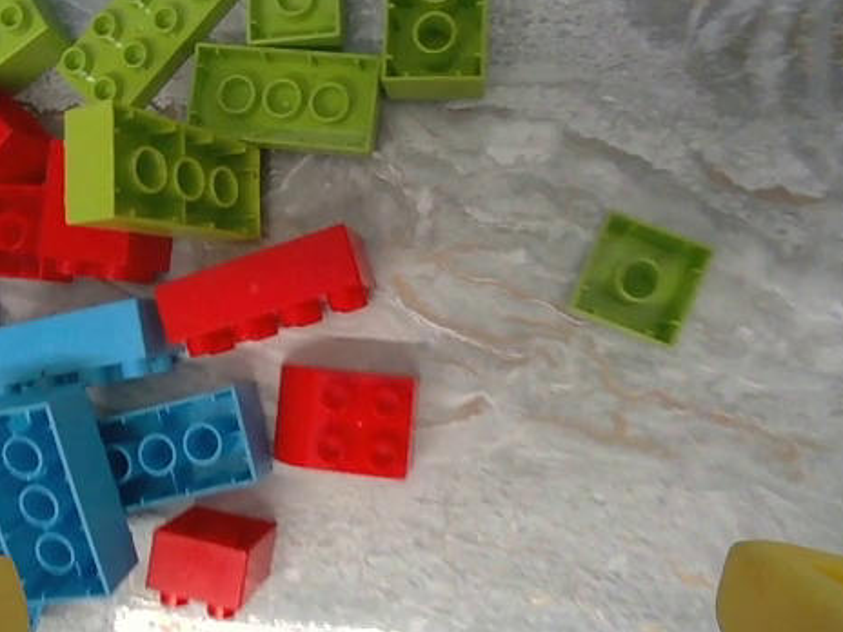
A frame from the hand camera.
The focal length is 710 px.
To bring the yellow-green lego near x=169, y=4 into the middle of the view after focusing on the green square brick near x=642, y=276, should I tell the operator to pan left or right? Left.
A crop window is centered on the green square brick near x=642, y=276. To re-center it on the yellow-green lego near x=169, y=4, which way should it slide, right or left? Left.
